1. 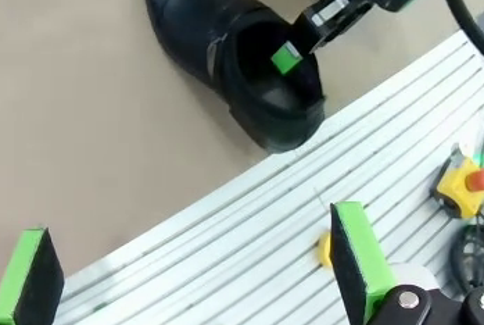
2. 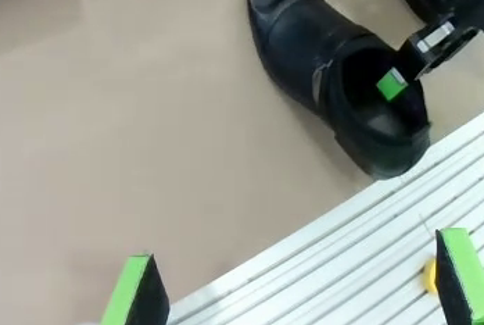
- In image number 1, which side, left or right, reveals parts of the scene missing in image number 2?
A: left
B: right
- B: right
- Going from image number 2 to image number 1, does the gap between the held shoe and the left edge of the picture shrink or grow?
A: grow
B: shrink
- B: shrink
